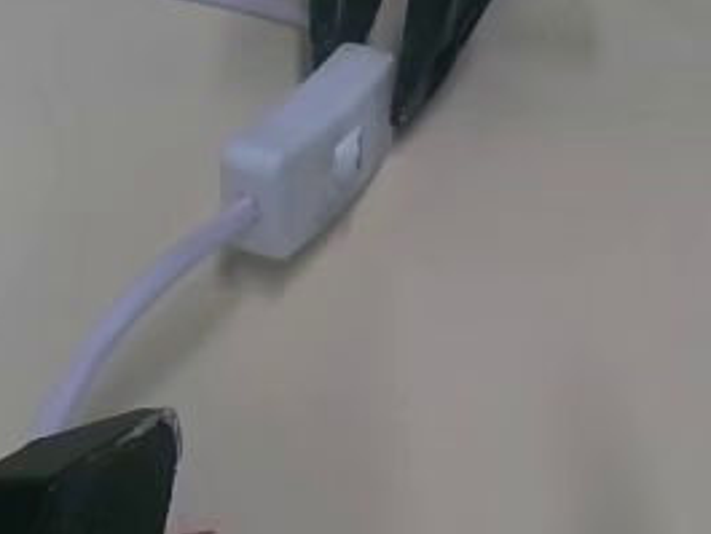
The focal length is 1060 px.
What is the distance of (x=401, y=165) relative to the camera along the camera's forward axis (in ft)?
0.879

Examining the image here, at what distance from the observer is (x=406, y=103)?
260mm

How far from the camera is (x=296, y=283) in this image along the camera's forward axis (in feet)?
0.791

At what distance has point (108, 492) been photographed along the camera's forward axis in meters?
0.085

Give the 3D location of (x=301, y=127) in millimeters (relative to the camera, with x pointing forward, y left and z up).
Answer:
(229, 11, 29)

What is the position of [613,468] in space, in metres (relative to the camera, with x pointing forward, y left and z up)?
(0.207, -0.052, -0.041)

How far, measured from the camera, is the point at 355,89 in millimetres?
242

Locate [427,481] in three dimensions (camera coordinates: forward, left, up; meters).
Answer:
(0.207, -0.015, -0.043)

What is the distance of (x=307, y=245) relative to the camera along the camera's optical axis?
0.249 metres

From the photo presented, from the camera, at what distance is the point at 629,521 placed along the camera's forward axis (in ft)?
0.653

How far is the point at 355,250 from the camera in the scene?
0.811 feet

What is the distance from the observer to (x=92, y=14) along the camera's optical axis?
1.028ft
